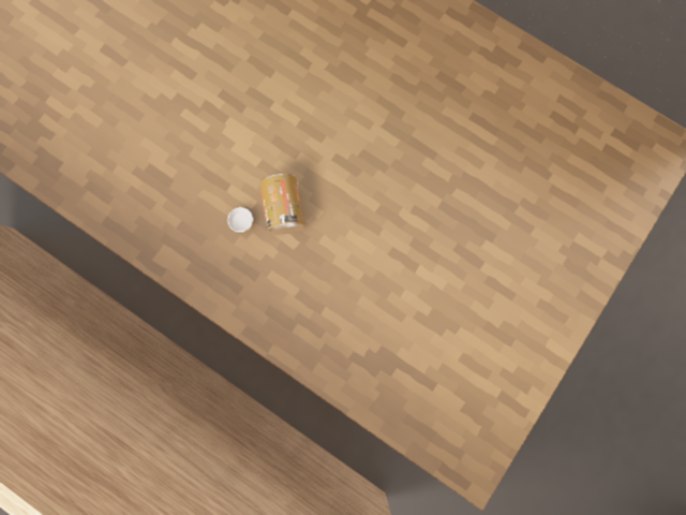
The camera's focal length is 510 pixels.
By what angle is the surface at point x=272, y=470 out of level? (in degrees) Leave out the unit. 90
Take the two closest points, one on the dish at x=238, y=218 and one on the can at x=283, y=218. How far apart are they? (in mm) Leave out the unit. 32
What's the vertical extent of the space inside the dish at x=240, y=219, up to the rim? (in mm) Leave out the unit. 16
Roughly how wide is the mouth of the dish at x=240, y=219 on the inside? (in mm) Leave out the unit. 48
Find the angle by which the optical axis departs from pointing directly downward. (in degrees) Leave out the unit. 8
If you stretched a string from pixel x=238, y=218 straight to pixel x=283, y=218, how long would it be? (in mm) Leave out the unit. 126
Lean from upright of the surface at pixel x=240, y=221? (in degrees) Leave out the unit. 90
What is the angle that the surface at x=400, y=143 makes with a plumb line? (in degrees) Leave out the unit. 90
